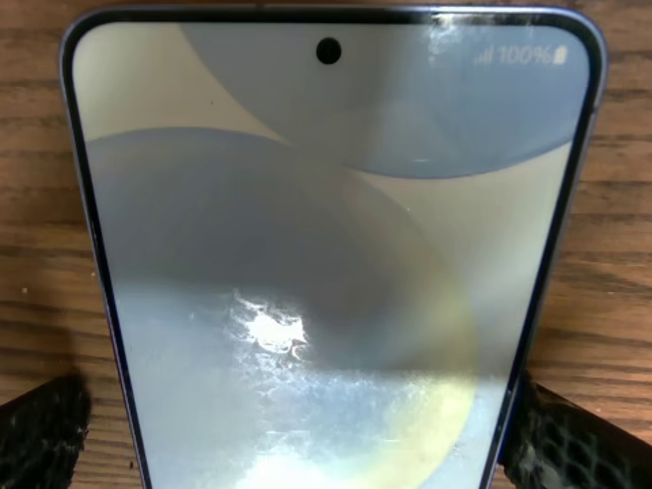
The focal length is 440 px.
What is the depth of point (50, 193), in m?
0.076
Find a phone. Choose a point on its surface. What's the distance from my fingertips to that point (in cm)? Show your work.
Where the fingertips would meet: at (294, 402), depth ≈ 9.5 cm
Phone: at (329, 151), depth ≈ 6.6 cm
Ahead = object depth − fingertip depth = 6.6 − 9.5 = -2.9 cm
Right of the fingertips ≈ 0.6 cm
Down from the fingertips ≈ -4.8 cm
Straight-line distance = √(ahead² + right² + down²) = √((-2.9)² + 0.6² + (-4.8)²) = 5.6 cm
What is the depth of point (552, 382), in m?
0.093
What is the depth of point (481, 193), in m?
0.069
